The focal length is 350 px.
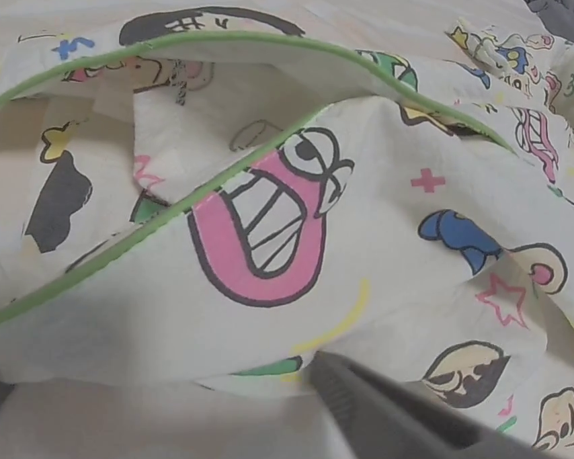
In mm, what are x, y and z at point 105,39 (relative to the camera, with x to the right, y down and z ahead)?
(-42, -47, 69)

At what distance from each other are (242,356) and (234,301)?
14 millimetres

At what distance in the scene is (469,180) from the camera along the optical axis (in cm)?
9.3

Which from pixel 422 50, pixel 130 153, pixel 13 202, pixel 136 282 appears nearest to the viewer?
pixel 136 282

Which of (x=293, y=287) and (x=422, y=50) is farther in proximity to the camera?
(x=422, y=50)

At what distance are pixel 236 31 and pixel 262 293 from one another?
0.059 m

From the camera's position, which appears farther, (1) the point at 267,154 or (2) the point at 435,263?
(2) the point at 435,263

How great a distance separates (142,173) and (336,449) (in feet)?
0.334

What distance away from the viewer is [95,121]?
11.6 centimetres

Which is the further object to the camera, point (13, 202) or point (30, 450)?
point (13, 202)

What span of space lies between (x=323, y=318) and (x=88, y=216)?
77 mm

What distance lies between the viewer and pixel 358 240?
0.091 meters

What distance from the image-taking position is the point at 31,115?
107mm

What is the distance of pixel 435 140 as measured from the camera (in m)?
0.091

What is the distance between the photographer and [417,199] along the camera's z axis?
0.096 metres

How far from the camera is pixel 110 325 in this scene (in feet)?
0.200

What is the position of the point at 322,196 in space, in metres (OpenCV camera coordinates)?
(0.008, -0.008, 0.083)

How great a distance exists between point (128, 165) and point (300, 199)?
0.070 meters

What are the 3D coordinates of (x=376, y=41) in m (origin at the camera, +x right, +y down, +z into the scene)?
(0.071, -0.129, 0.234)

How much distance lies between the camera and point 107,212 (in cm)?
10.2

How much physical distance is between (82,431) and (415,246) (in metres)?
0.101

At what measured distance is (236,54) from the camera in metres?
0.077

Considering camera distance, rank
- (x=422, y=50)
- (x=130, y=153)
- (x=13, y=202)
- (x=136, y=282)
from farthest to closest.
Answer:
1. (x=422, y=50)
2. (x=130, y=153)
3. (x=13, y=202)
4. (x=136, y=282)
